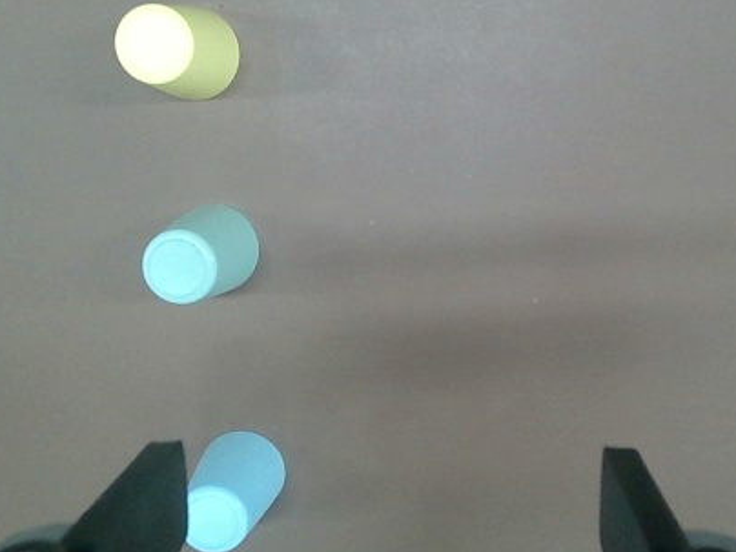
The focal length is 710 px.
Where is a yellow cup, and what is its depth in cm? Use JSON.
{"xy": [181, 50], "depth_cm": 50.3}
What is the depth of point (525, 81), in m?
0.58
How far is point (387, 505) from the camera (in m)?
0.63
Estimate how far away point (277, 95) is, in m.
0.59
